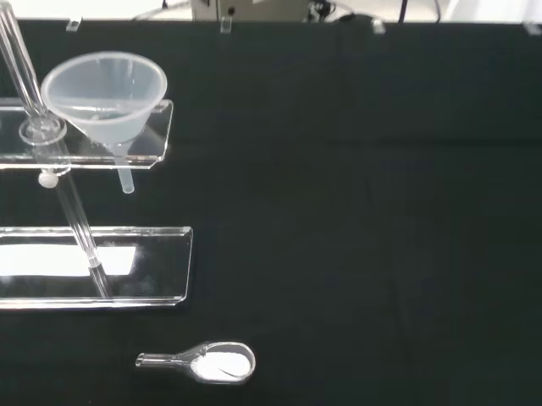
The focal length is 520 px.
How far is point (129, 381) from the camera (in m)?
0.462
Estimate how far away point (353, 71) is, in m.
0.817
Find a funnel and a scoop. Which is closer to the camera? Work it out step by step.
Funnel: pixel (104, 87), depth ≈ 41.2 cm
Scoop: pixel (212, 363), depth ≈ 46.9 cm
Comparison: 41.2 < 46.9
Closer to the camera: funnel
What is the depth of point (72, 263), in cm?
54.7
